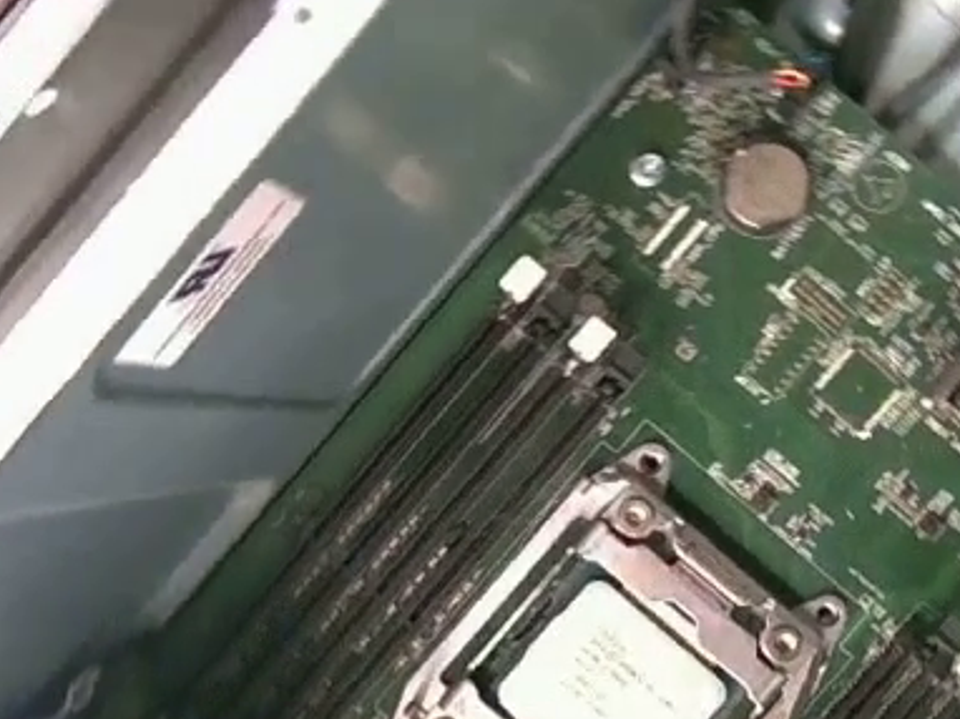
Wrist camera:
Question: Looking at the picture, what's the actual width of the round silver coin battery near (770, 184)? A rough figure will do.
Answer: ~2 cm.

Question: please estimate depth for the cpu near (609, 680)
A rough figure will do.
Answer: ~24 cm.

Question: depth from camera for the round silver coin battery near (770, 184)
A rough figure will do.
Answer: ~23 cm.

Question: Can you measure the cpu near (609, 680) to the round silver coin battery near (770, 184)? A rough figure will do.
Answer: ~12 cm.

